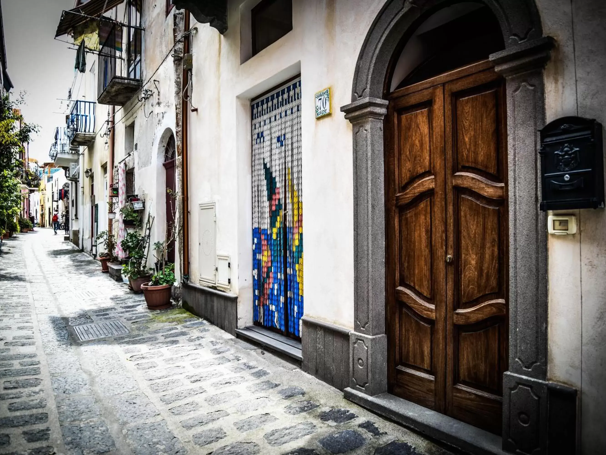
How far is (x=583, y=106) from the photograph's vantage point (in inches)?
94.1

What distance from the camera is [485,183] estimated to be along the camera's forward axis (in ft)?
9.98

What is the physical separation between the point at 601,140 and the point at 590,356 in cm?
116

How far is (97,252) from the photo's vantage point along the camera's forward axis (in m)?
15.2

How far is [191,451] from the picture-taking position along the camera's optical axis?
2977 mm

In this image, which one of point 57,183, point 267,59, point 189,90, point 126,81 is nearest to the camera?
point 267,59

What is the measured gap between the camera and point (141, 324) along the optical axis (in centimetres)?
655

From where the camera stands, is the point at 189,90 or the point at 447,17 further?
the point at 189,90

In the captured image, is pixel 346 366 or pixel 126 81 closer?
pixel 346 366

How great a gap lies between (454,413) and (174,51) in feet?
23.5

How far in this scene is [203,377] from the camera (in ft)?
14.3

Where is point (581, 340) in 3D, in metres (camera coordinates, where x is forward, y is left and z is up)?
(2.40, -1.54, -0.62)

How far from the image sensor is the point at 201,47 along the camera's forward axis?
698 centimetres

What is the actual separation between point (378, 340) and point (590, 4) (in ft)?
8.90

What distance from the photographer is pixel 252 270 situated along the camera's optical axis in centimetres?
597

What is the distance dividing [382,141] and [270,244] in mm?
2329

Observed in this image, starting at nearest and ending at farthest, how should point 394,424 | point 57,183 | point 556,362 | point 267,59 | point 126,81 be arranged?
point 556,362
point 394,424
point 267,59
point 126,81
point 57,183

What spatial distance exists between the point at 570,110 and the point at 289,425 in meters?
2.88

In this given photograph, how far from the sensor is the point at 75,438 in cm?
311

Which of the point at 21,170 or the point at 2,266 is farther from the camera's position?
the point at 21,170

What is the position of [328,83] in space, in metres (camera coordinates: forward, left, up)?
(4.22, -0.25, 1.42)

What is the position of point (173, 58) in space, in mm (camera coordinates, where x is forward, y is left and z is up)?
(7707, 2371, 3086)

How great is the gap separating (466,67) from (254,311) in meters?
4.08
